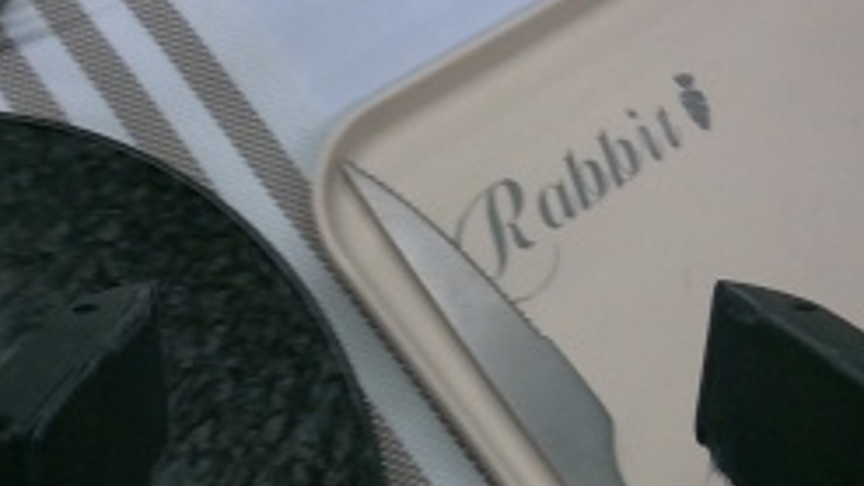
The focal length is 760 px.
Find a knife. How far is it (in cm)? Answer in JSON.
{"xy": [536, 382], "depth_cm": 19.6}
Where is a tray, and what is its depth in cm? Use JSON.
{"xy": [799, 110], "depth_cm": 23.8}
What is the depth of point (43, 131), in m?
0.186
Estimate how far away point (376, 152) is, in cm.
21.5
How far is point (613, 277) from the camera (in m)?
0.210
